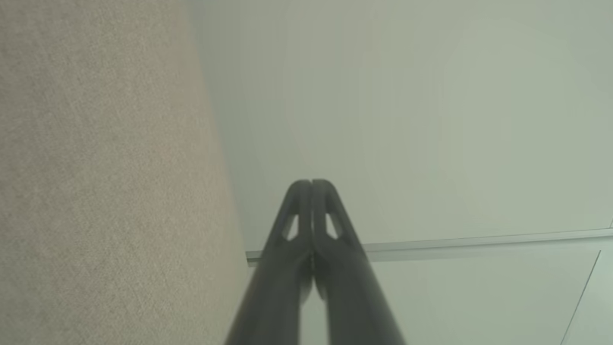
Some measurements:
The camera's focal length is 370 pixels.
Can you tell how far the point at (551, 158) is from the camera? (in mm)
~829 mm
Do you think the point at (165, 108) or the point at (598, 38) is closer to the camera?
the point at (165, 108)
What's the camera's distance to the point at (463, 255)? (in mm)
~996 mm
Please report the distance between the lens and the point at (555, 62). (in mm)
~721 mm
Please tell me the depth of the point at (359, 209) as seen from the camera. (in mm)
~931 mm
